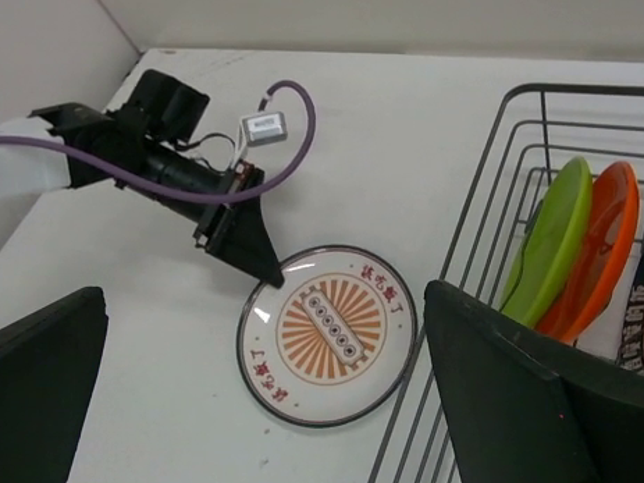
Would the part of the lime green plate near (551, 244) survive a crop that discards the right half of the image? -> no
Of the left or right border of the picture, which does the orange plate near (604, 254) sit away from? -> left
